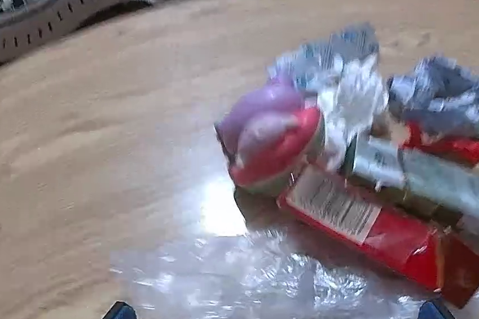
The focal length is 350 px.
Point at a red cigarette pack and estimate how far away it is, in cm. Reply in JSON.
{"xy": [430, 256], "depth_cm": 12.7}
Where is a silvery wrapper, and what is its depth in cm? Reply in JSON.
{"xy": [440, 96], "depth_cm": 24.3}
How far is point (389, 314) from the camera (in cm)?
12.7
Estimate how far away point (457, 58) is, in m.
0.314
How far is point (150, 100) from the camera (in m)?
0.257
